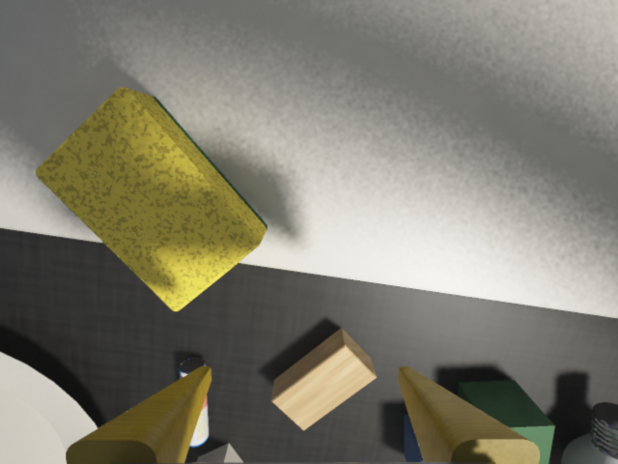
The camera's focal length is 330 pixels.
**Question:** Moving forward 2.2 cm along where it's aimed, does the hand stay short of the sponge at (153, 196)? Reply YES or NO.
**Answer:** YES

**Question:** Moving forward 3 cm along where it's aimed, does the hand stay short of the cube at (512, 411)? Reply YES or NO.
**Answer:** YES

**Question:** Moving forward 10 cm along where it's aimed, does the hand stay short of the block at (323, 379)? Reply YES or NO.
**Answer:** NO

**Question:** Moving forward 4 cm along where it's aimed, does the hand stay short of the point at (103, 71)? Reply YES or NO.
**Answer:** YES

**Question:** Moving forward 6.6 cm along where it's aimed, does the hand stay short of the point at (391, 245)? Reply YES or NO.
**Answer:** YES

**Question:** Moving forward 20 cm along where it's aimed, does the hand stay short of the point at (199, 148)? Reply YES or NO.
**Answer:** NO

